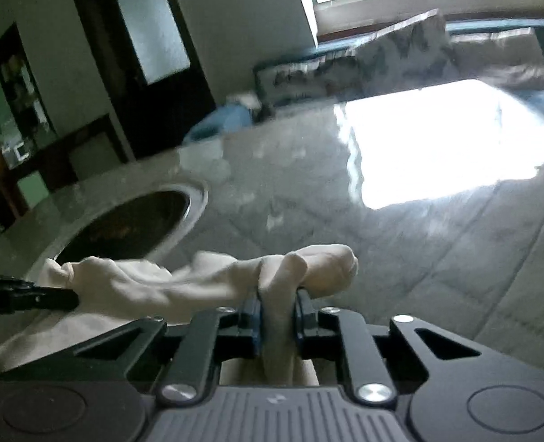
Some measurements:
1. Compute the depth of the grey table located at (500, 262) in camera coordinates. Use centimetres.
Somewhere near 17.0cm.
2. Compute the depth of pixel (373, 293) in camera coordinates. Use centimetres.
Somewhere near 19.2cm.
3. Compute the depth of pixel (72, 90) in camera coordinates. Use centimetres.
Somewhere near 240.8cm.
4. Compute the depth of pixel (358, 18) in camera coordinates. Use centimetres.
Somewhere near 221.6cm.
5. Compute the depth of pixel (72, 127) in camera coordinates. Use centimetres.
Somewhere near 262.8cm.
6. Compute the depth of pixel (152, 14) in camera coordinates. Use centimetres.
Somewhere near 228.0cm.
